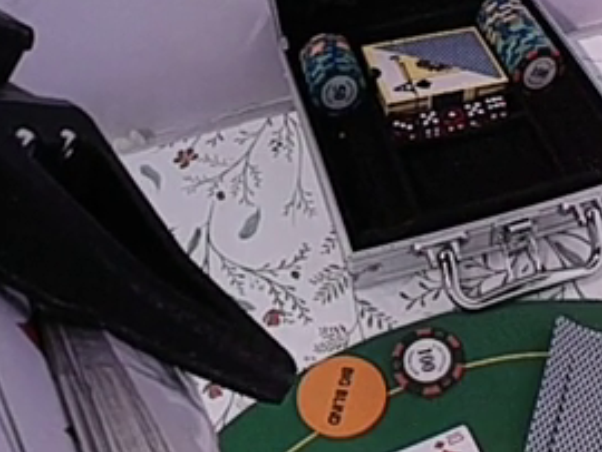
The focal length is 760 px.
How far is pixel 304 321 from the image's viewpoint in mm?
446

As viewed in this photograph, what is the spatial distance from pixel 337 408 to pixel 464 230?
0.12m

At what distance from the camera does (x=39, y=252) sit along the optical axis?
110 mm

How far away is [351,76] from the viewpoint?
52.1 cm

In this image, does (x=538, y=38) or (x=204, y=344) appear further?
(x=538, y=38)

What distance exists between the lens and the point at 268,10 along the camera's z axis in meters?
0.57

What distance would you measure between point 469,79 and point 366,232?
5.90 inches

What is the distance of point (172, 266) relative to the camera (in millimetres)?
144

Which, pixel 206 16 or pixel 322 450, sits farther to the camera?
pixel 206 16

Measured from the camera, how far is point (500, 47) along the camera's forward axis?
525mm

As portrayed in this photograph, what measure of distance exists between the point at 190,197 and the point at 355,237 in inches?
5.36

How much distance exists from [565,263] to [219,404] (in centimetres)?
21.8

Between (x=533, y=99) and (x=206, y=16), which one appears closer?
(x=533, y=99)

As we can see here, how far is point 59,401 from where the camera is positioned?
98 millimetres

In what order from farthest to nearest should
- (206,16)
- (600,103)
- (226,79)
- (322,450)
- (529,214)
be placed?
(226,79) > (206,16) > (600,103) > (529,214) > (322,450)

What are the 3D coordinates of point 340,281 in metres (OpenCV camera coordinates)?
(0.024, 0.034, 0.460)

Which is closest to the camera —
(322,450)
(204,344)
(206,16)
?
(204,344)

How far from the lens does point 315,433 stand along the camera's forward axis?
0.40 m

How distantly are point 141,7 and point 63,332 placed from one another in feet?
1.54

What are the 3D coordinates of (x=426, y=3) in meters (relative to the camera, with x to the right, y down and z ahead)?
(0.097, -0.166, 0.551)

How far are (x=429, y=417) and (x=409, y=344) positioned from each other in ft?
0.15

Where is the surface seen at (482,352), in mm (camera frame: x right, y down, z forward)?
(102, 71, 415)

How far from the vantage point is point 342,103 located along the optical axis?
52.3 cm
